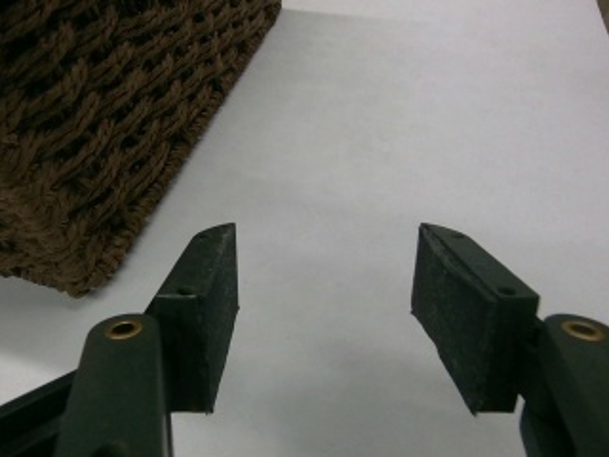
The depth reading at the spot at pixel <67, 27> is 10.8 centimeters.
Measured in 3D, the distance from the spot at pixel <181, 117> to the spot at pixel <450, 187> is 11.9 centimeters.
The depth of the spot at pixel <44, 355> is 13.1 centimeters.
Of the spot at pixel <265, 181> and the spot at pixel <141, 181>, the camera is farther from the spot at pixel <265, 181>.
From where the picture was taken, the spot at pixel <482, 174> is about 18.3 centimeters away.
